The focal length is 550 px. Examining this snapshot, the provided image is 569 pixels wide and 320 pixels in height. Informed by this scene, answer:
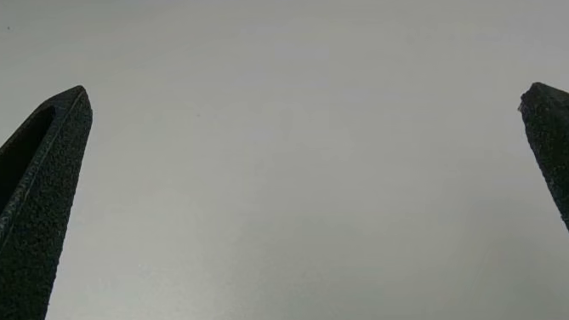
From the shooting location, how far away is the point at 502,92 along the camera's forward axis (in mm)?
310

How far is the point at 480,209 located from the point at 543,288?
44mm

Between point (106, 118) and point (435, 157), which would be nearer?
point (435, 157)

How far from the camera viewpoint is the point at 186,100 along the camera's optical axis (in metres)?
0.34

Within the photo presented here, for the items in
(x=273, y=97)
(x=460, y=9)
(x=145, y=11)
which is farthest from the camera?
(x=145, y=11)

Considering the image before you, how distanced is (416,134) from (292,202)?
7.8cm

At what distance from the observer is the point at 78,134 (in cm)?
11.2

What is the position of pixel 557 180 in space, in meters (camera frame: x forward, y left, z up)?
(0.109, -0.054, -0.004)

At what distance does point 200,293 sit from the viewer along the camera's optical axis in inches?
9.69

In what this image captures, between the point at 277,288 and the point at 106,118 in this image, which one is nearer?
the point at 277,288

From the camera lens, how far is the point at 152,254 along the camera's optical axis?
0.26m

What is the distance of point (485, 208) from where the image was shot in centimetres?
25.9

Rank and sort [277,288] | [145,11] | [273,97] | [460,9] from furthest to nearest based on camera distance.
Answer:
[145,11]
[460,9]
[273,97]
[277,288]

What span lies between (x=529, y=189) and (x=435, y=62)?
0.11m

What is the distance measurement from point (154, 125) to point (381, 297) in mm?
170

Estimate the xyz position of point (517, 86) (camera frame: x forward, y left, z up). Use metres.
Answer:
(0.311, -0.132, 0.042)

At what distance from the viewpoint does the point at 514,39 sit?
1.120 feet

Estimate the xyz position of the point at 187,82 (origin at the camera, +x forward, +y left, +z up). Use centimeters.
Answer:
(35.2, 6.3, 5.1)

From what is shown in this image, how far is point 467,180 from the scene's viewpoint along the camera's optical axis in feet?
0.89

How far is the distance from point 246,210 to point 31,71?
0.21m

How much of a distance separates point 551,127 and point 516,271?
0.465 feet

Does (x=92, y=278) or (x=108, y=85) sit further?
(x=108, y=85)

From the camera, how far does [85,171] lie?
11.99 inches
